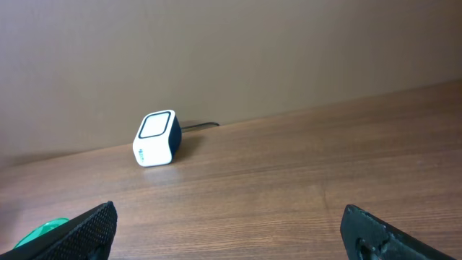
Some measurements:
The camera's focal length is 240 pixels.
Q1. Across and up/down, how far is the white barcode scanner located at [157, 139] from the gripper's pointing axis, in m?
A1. To center the white barcode scanner located at [157, 139] on the tool axis, the gripper moves 0.158m left and 0.162m down.

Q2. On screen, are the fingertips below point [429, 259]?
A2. No.

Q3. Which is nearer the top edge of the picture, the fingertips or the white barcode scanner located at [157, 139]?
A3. The white barcode scanner located at [157, 139] is closer to the top edge than the fingertips.

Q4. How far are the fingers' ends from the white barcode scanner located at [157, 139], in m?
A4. The white barcode scanner located at [157, 139] is 0.444m away.

